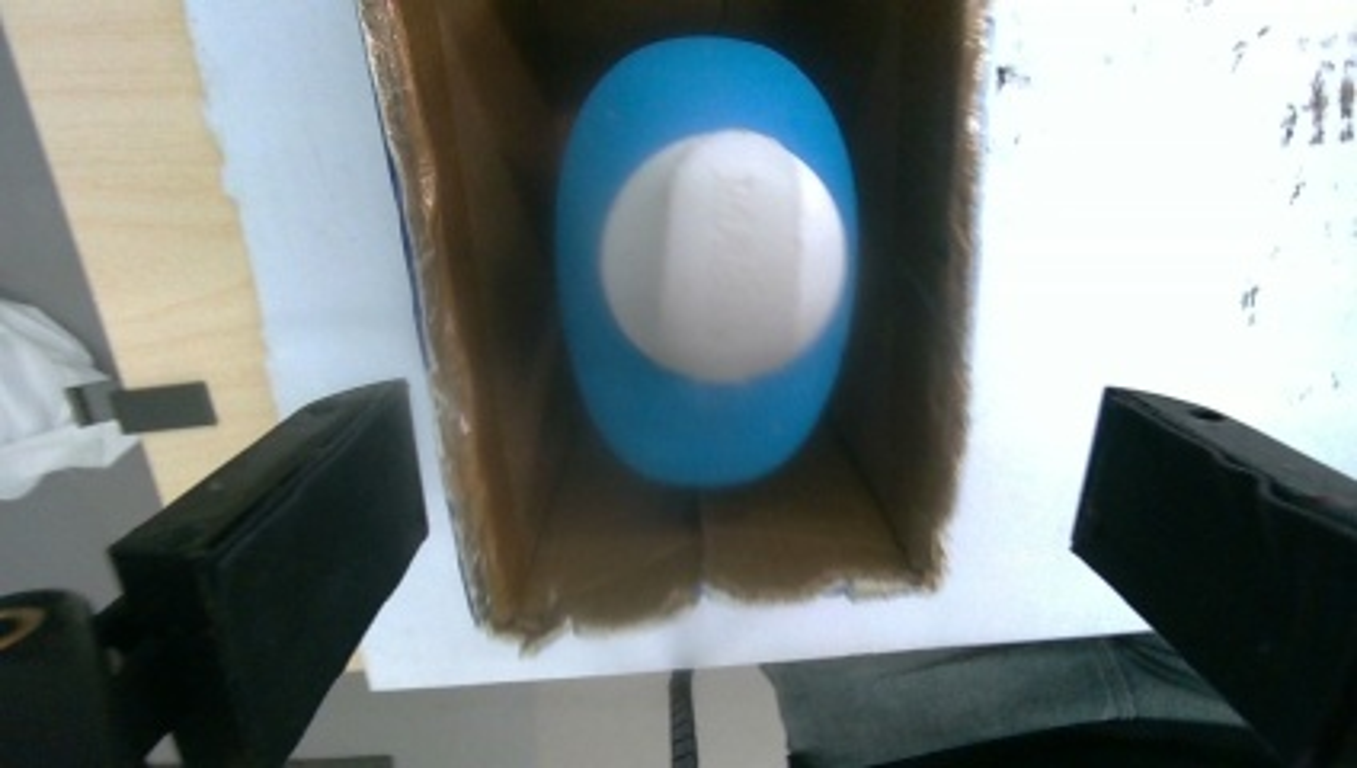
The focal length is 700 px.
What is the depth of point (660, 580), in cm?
14.8
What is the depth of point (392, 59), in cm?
11.3
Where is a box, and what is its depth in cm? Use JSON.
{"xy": [596, 548], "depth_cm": 16.4}
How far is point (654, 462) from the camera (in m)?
0.14
